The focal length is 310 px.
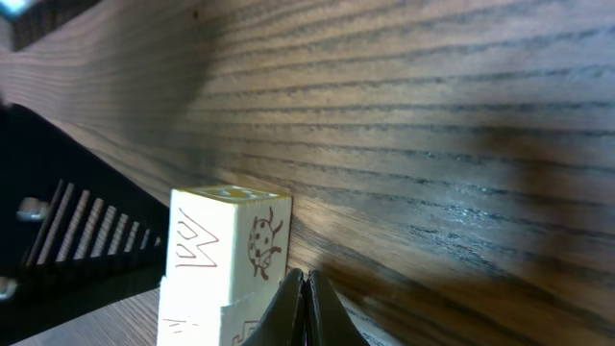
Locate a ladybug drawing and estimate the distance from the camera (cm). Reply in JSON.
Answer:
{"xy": [261, 244], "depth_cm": 9.8}

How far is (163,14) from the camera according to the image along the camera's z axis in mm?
156

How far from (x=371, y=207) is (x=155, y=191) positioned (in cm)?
11.7

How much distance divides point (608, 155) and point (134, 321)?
0.693 feet

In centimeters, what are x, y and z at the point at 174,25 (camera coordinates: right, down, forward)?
(-6.3, -7.1, 15.1)

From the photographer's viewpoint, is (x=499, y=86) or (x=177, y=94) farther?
(x=177, y=94)

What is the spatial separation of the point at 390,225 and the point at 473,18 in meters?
0.059

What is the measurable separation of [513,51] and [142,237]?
12.4 centimetres

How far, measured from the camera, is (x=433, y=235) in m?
0.084

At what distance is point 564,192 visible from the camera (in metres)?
0.069

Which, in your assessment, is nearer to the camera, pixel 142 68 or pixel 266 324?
pixel 266 324

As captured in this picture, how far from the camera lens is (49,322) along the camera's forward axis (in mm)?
87

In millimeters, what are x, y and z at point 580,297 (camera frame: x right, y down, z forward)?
(60, 28, 67)

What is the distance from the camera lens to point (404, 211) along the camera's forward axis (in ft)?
0.292

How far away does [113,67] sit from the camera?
185 millimetres

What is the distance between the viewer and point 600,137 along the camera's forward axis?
6.6cm

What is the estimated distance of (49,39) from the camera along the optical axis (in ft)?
0.804

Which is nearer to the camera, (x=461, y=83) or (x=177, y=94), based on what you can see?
(x=461, y=83)
